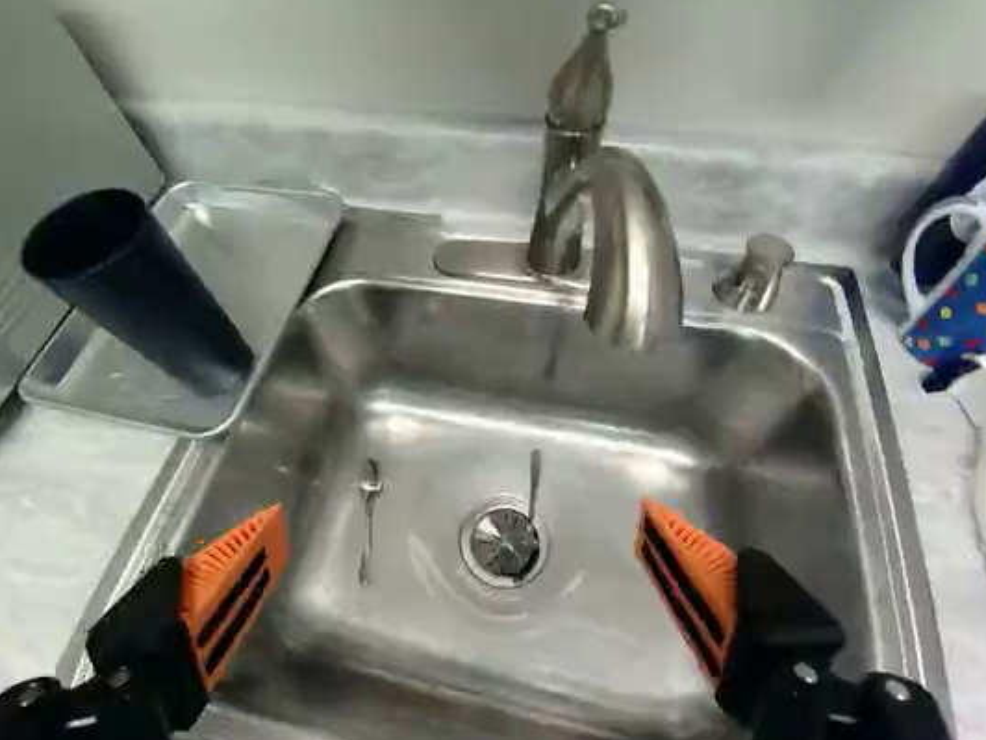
The distance between the lens and the metal tray is 529 millimeters.
To grasp the drain, the gripper must open about 104 millimeters.
The distance between the lens and the drain is 571 millimeters.
Between the drain seen at (505, 544) and the metal tray seen at (252, 242), the distance is 484 millimeters.
